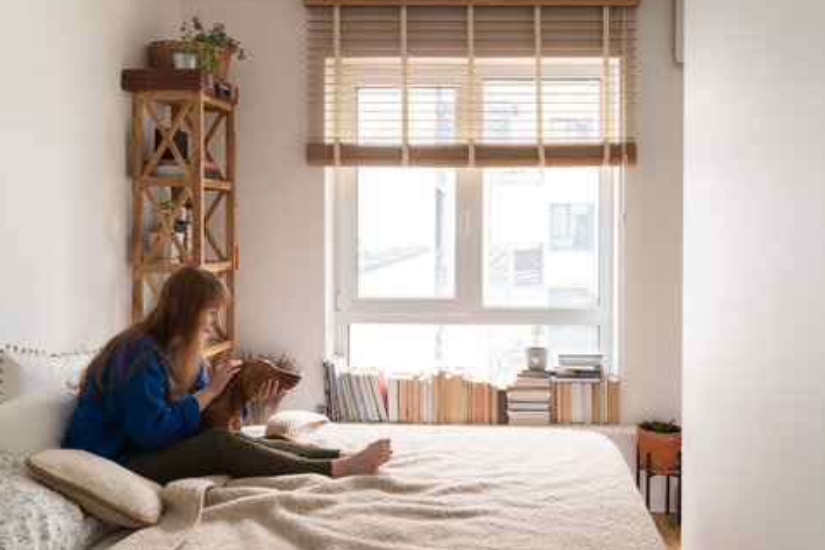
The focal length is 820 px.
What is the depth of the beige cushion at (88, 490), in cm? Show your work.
Endpoints: (29, 456), (158, 521)
Physical size ≈ 35.4 cm
Size in the image = √((158 - 29)² + (521 - 456)²) = 144 px
Distance = focal length × physical size / size in the image = 820 × 35.4 / 144 = 201.6 cm
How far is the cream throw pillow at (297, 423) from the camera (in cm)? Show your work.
Endpoints: (271, 415), (328, 423)
Physical size ≈ 20.3 cm
Size in the image = √((328 - 271)² + (423 - 415)²) = 58 px
Distance = focal length × physical size / size in the image = 820 × 20.3 / 58 = 287.0 cm
